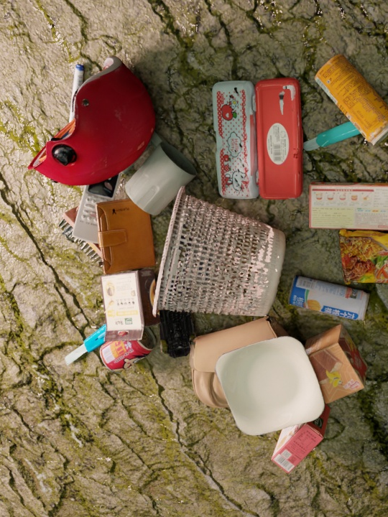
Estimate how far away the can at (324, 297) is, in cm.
115.6
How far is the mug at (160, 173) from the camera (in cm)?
116.0
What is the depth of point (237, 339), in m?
1.16
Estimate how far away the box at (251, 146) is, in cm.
111.5
